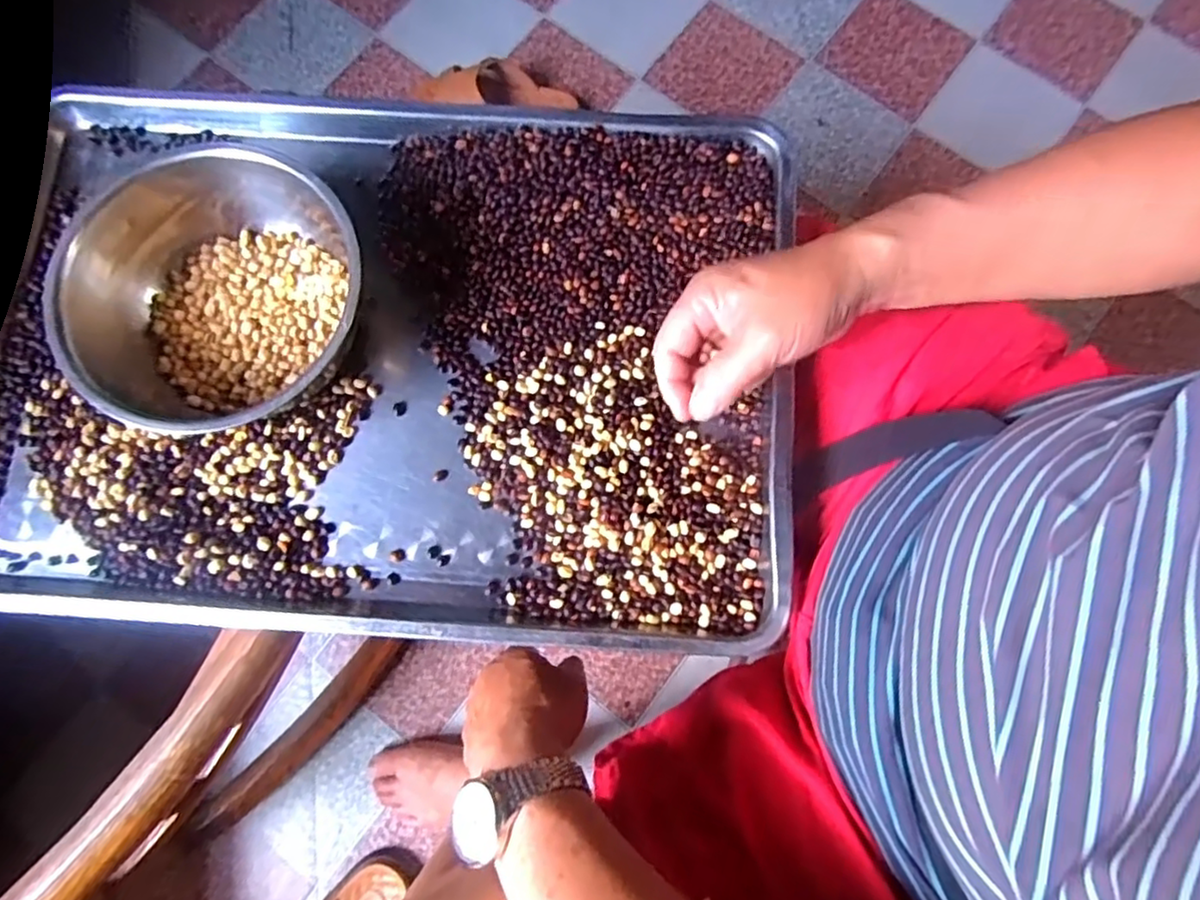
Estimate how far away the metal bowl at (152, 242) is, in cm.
42.2
